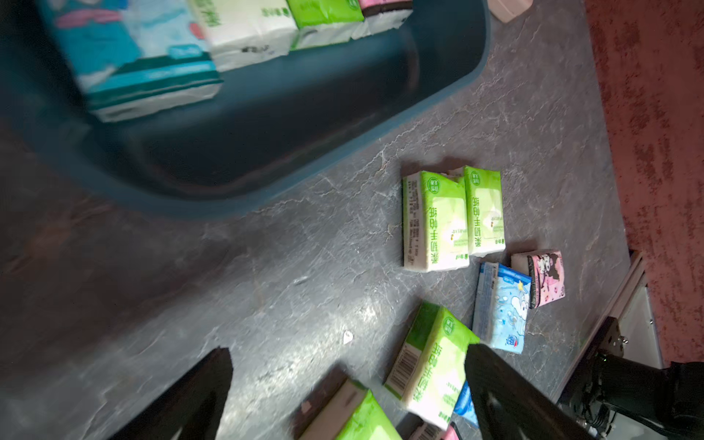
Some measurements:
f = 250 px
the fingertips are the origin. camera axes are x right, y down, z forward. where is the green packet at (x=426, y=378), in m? (0.056, 0.058, 0.083)
